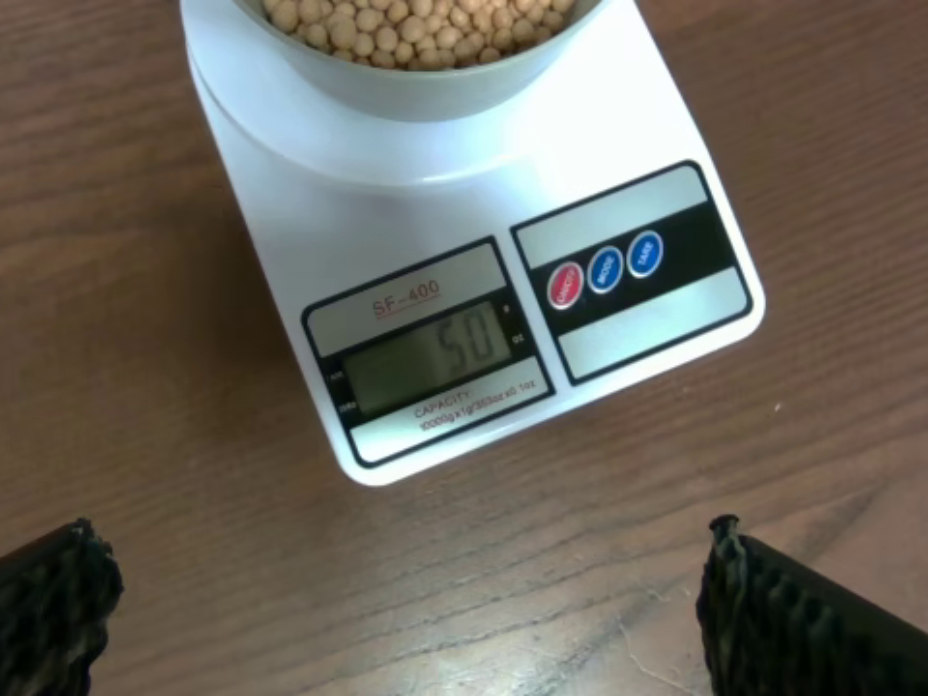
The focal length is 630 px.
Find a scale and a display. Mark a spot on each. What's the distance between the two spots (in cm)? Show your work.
Scale: pixel (505, 258), depth: about 20.6 cm
Display: pixel (449, 348), depth: about 20.4 cm
Offset across the image: about 3.5 cm
Depth offset = 20.6 - 20.4 = 0.2 cm
Total distance = sqrt(offset across the image^2 + depth offset^2) = sqrt(3.5^2 + 0.2^2) = 3.5 cm
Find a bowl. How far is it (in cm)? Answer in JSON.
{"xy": [397, 95], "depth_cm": 17.0}
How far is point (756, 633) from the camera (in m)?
0.085
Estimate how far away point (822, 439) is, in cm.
21.9
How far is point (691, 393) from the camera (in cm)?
22.1
